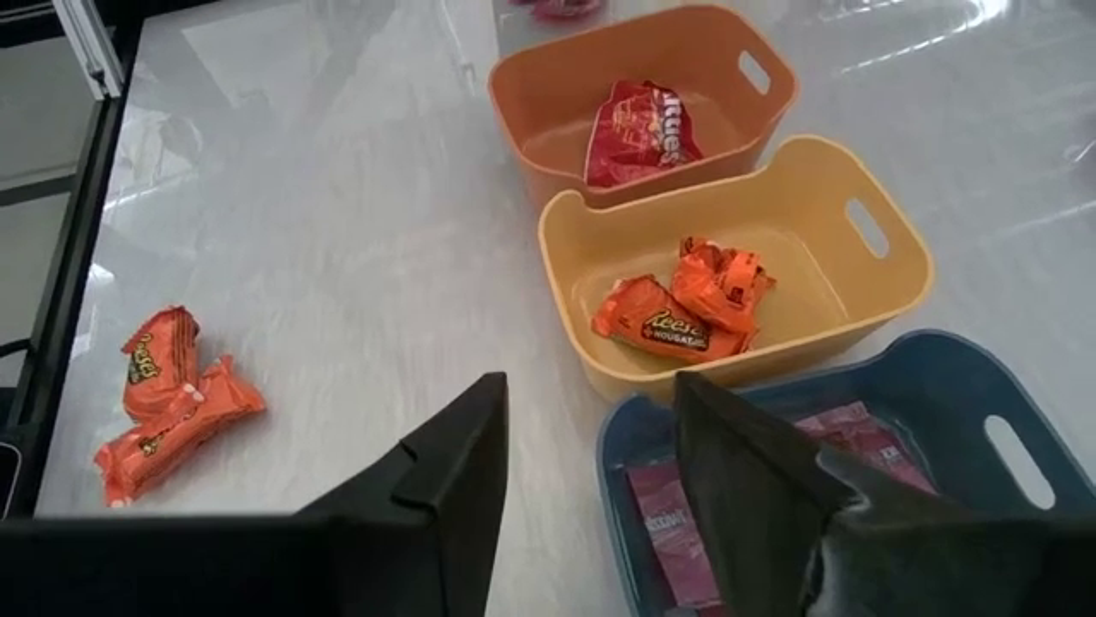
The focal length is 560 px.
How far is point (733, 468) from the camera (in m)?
0.082
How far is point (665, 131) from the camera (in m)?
0.325
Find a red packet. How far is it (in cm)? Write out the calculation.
Location: (643, 127)
Edge pixels: (589, 143), (687, 112)
Apparent size = sqrt((687 - 589)^2 + (143 - 112)^2) = 103 px
Physical size: about 6.0 cm
Distance = focal length * physical size / apparent size = 560 * 6.0 / 103 = 32.6 cm
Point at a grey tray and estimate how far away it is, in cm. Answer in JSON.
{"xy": [959, 412], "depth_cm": 21.9}
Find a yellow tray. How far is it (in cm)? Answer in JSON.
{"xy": [857, 223], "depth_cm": 26.3}
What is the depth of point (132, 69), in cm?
44.9
